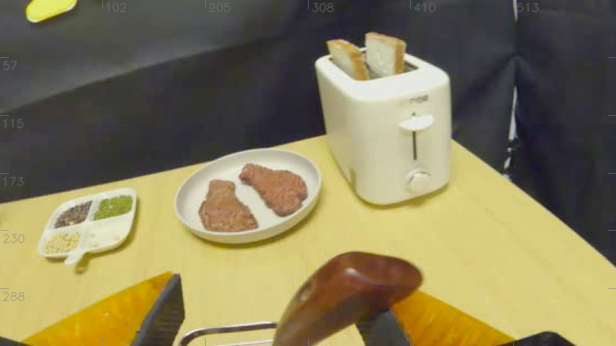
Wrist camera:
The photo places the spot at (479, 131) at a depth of 0.87 m.
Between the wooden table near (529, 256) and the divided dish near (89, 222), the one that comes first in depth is the wooden table.
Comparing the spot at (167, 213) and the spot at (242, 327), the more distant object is the spot at (167, 213).
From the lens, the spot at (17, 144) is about 0.56 m away.
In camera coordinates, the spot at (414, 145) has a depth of 0.37 m.
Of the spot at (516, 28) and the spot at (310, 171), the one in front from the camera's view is the spot at (310, 171).
